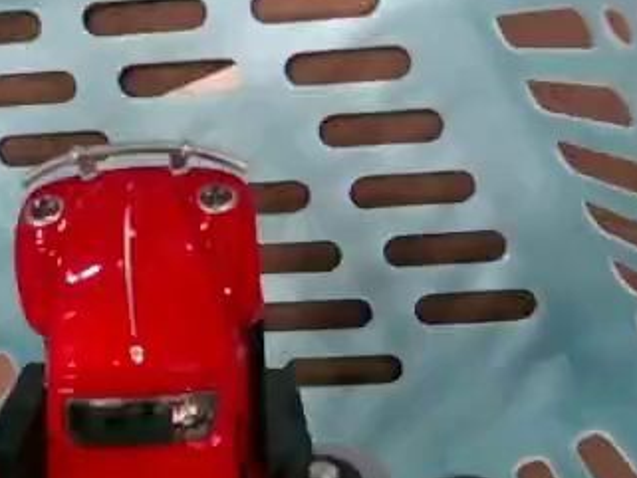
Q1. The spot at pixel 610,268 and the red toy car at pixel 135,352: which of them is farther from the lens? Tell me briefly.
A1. That would be the spot at pixel 610,268.

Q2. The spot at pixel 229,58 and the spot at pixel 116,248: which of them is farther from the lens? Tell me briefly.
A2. That would be the spot at pixel 229,58.

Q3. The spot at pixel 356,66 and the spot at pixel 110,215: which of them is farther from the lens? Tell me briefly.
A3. That would be the spot at pixel 356,66.

